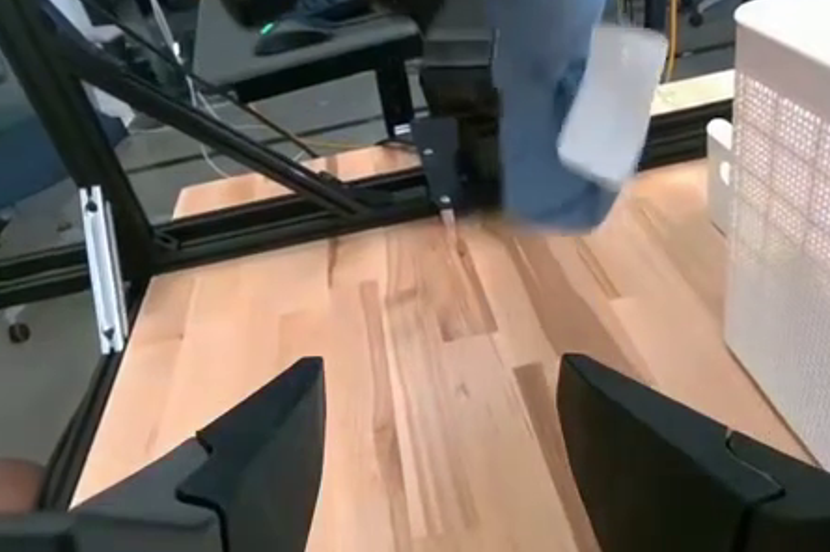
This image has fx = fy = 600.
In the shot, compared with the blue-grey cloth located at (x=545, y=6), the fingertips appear lower.
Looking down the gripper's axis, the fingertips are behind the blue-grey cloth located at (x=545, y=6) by 16 centimeters.
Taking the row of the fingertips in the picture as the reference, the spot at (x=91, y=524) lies below it.
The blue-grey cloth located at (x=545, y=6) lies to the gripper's right.
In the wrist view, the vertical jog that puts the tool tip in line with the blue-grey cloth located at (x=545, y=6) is 7 centimeters up.
